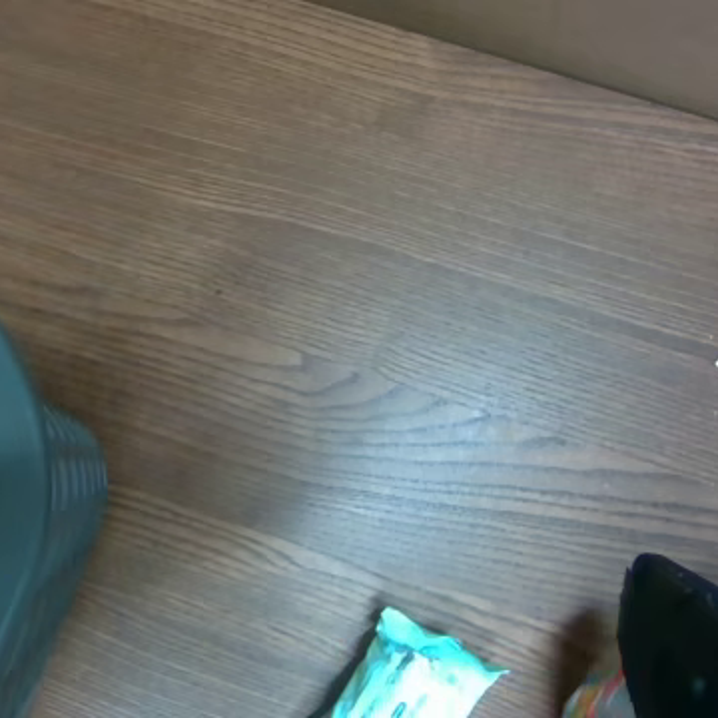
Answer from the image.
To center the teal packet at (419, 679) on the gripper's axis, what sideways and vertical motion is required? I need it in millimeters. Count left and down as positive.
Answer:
-89, 267
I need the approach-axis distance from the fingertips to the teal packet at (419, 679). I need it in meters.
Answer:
0.192
